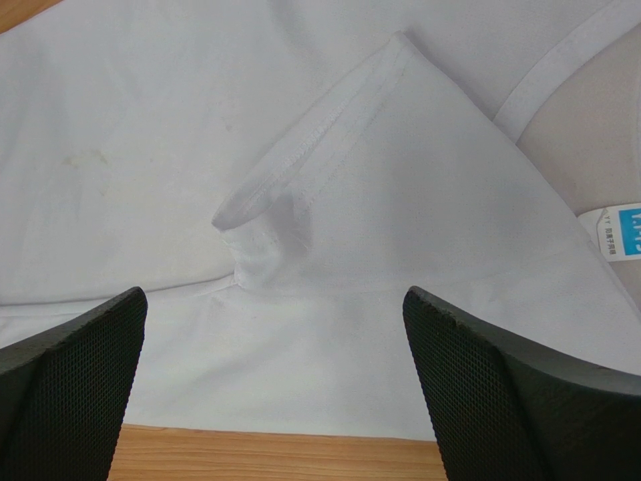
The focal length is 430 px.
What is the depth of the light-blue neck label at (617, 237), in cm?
20.3
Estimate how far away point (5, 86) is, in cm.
37.0
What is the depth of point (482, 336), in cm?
9.4
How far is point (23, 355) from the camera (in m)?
0.086
